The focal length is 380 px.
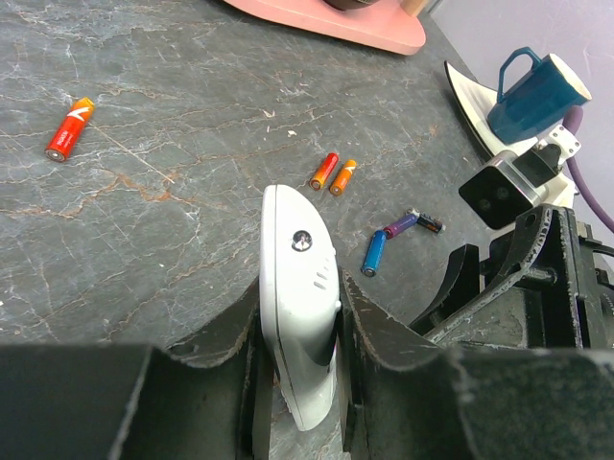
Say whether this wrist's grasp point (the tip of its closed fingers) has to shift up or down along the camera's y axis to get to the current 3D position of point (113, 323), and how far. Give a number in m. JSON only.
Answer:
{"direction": "down", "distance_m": 0.024}

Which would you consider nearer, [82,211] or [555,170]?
[82,211]

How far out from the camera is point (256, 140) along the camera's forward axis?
0.956 ft

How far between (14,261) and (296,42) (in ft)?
1.104

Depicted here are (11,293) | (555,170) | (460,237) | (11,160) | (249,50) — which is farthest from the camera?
(460,237)

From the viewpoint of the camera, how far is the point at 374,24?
1.539 ft

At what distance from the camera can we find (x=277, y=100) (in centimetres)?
33.2

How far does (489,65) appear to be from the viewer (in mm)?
694

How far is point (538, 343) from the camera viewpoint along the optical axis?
0.176 metres

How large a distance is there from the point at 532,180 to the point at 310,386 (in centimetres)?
19.9

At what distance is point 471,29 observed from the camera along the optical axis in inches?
28.08

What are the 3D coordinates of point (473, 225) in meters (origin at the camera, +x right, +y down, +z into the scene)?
(0.173, -0.006, 0.405)

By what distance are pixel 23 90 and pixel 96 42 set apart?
68mm

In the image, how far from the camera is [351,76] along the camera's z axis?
0.428 m

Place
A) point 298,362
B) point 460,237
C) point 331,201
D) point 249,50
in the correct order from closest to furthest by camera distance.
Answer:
point 298,362 < point 331,201 < point 249,50 < point 460,237

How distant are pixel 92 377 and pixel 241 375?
39mm

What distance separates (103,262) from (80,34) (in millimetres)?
170

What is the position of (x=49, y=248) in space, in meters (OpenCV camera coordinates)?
(-0.126, 0.009, 0.178)

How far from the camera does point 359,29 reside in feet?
1.435

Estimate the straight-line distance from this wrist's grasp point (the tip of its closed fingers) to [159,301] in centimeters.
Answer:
9.0

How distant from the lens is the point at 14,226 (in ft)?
0.573

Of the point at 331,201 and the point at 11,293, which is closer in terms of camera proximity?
the point at 11,293

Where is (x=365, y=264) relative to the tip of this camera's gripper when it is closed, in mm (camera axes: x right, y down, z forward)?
(41, 5, 131)

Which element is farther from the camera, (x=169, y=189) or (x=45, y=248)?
(x=169, y=189)

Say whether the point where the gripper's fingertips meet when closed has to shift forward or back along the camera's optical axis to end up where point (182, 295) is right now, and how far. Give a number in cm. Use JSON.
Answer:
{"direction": "forward", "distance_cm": 5.2}

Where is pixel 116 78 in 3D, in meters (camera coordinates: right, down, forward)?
(-0.131, -0.102, 0.249)

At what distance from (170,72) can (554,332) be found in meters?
0.294
